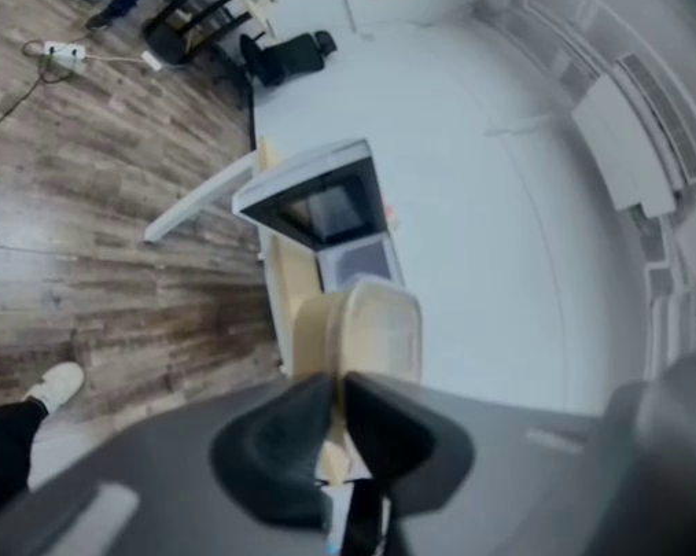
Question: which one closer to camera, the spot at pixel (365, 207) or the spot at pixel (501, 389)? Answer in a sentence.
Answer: Of the spot at pixel (365, 207) and the spot at pixel (501, 389), the camera is closer to the spot at pixel (365, 207).

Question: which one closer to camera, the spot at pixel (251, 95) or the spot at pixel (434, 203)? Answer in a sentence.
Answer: Of the spot at pixel (251, 95) and the spot at pixel (434, 203), the camera is closer to the spot at pixel (434, 203).

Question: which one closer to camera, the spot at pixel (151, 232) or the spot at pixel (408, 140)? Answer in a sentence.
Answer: Of the spot at pixel (151, 232) and the spot at pixel (408, 140), the camera is closer to the spot at pixel (151, 232).

